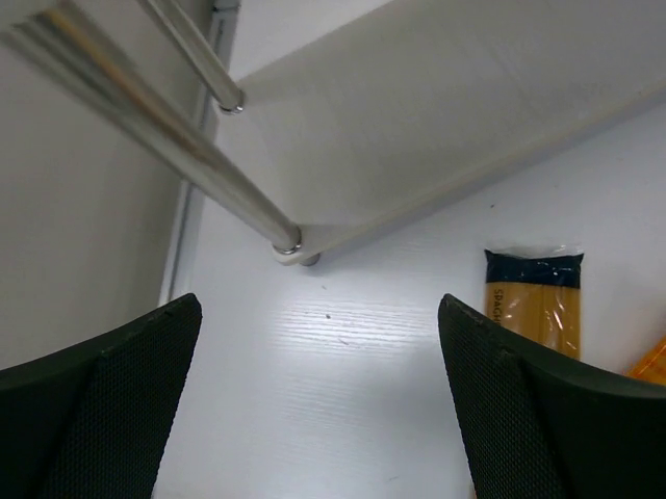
Relative to the camera, pixel [399, 21] sits at a depth of 0.40 m.
From the lens, the spaghetti packet located at [533, 300] is about 0.35 m away.
Pixel [416, 424] lies at roughly 0.37 m from the camera.
